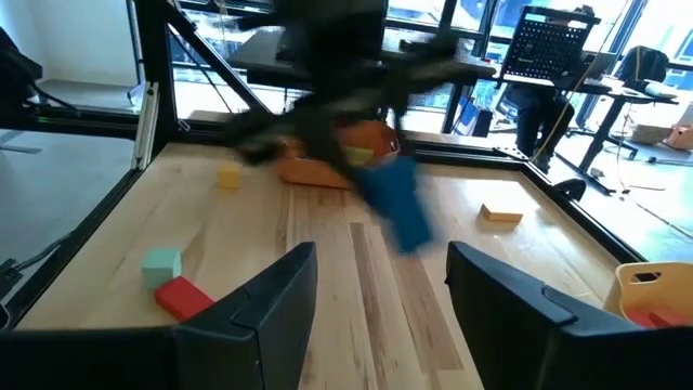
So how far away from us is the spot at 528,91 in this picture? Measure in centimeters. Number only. 254.1
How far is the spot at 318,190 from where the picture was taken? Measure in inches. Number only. 22.8
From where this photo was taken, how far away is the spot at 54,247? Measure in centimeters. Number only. 38.3
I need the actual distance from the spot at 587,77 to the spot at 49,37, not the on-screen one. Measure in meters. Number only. 4.245
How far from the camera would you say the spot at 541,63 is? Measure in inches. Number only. 86.1
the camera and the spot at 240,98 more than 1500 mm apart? Nope
